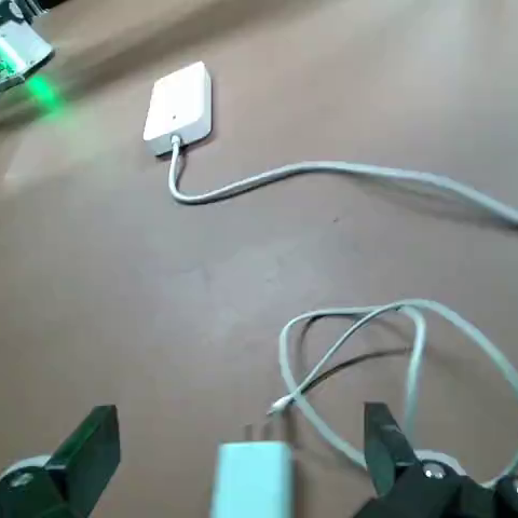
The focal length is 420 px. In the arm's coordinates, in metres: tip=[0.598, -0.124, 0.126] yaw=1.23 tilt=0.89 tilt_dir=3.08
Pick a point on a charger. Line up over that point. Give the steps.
Charger: at (254, 475)
Going straight down, the gripper lands at: (324, 487)
Error right in the picture ≈ -0.035 m
Error up in the picture ≈ 0.003 m
Picture right, in the arm's axes = (cos(yaw), sin(yaw)) = (cos(1.23), sin(1.23)) = (0.334, 0.942)
Picture up, in the arm's axes = (-sin(yaw), cos(yaw)) = (-0.942, 0.334)
Move = error right * picture right + error up * picture up = -0.035 * (0.334, 0.942) + 0.003 * (-0.942, 0.334) = (-0.015, -0.032) m
New position = tip + move = (0.598, -0.124) + (-0.015, -0.032) = (0.583, -0.156) m
Distance to move = sqrt((-0.015)^2 + (-0.032)^2) = 0.035 m
Already lined up (within 0.02 m)? 0.035 >= 0.02, so no
